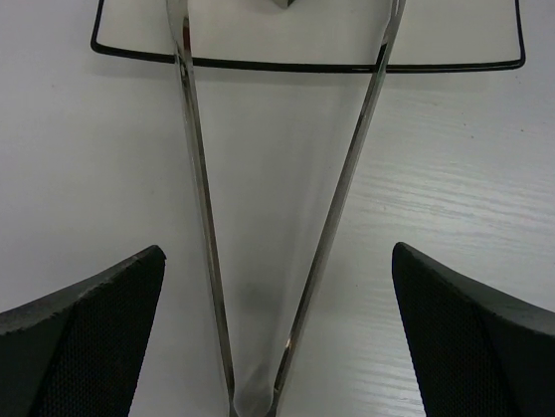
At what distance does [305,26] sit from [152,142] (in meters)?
0.105

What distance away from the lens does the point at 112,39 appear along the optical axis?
0.703 feet

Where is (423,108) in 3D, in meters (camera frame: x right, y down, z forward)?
(0.078, -0.053, 0.208)

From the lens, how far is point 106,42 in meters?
0.214

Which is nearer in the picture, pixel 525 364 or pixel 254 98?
pixel 525 364

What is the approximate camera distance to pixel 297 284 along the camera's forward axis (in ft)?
0.666

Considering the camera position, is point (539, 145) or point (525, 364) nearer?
point (525, 364)

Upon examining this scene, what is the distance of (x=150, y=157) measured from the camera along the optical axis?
0.213m

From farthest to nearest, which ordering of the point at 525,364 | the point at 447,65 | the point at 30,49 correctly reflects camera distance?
the point at 30,49, the point at 447,65, the point at 525,364

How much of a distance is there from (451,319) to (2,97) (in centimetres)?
25.3

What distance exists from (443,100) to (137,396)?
0.225 meters

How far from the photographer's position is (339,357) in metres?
0.199

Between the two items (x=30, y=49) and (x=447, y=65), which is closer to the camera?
(x=447, y=65)

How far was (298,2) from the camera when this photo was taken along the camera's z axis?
0.692 feet

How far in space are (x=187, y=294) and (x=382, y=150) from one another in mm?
128

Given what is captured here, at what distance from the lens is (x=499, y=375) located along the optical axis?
76 mm

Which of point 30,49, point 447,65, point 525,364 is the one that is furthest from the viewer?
point 30,49

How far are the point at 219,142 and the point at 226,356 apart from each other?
0.369 feet

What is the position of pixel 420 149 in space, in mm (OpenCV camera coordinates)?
(76, -31, 206)

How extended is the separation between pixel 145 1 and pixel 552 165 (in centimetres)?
23.8

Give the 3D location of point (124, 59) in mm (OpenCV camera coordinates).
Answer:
(-86, -84, 218)

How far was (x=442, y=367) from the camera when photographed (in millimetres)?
103

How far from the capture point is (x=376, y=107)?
209 millimetres
